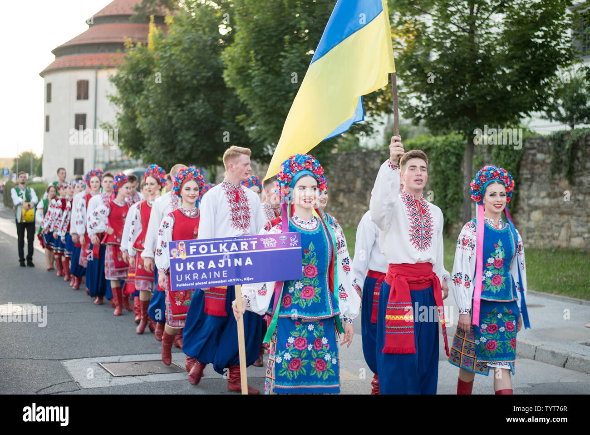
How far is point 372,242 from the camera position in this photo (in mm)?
5535

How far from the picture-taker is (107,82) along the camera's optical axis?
175ft

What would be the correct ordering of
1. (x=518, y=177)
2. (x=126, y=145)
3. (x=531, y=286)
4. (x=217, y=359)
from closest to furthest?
(x=217, y=359), (x=531, y=286), (x=518, y=177), (x=126, y=145)

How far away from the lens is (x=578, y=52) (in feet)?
38.5

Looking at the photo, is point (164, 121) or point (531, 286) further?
point (164, 121)

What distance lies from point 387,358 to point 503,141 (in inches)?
496

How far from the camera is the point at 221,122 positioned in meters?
20.0

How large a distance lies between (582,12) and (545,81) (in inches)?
56.6

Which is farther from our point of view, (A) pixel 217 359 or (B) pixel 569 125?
(B) pixel 569 125

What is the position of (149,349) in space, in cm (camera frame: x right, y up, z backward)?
(-165, -149, -732)

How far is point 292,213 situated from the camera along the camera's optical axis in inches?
178

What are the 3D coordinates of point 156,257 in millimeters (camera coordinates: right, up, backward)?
(-1412, -403, -6613)

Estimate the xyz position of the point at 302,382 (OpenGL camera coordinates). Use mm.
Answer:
(46, -1089, -4277)

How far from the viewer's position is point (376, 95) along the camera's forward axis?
15242mm

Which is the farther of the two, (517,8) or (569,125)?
(569,125)

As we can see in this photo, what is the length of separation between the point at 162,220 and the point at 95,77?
164 feet

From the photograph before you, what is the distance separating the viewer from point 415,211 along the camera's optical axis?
15.9 ft

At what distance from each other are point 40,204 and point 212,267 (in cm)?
1176

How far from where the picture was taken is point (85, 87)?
55.2m

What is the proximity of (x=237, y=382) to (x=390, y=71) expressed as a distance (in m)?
3.00

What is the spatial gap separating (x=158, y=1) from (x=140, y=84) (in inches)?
474

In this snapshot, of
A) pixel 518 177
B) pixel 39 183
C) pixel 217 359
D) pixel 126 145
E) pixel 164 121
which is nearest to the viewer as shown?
pixel 217 359

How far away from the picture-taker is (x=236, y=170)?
602 centimetres
